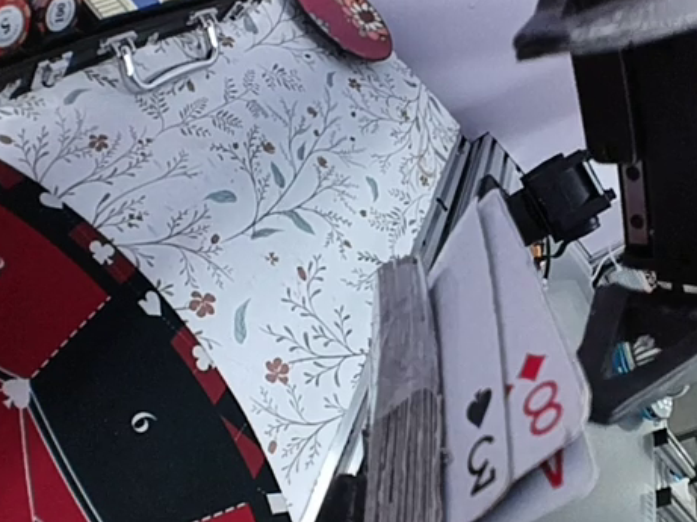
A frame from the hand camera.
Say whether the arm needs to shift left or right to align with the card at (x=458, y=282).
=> Right
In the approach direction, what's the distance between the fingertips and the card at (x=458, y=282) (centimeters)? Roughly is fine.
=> ~3 centimeters
